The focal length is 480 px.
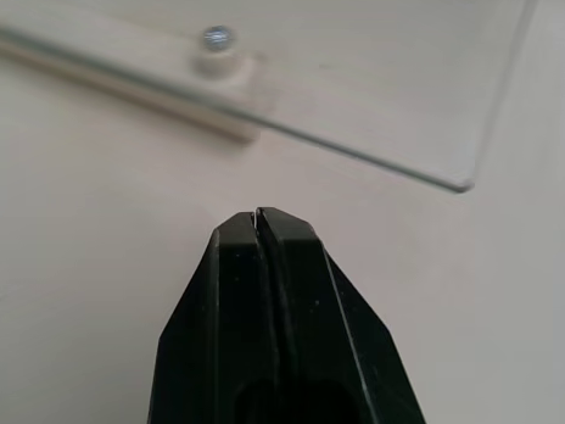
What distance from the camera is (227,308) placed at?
0.07 meters

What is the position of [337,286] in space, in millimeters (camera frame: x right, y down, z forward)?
(8, 11, 71)

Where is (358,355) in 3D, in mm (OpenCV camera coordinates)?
(9, 18, 63)

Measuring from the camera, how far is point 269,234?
8.0 cm

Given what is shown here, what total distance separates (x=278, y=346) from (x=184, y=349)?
0.01 m

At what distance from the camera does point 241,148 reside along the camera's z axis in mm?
138

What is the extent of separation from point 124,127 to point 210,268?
0.296ft

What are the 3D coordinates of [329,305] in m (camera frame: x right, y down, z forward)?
(0.006, 0.013, 0.067)

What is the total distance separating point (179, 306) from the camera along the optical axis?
69 millimetres

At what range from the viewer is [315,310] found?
0.07 m

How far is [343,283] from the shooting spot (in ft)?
0.24

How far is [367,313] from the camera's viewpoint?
6.8 centimetres

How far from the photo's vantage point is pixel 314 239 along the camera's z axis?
77mm

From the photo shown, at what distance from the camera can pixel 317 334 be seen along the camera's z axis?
0.06 m
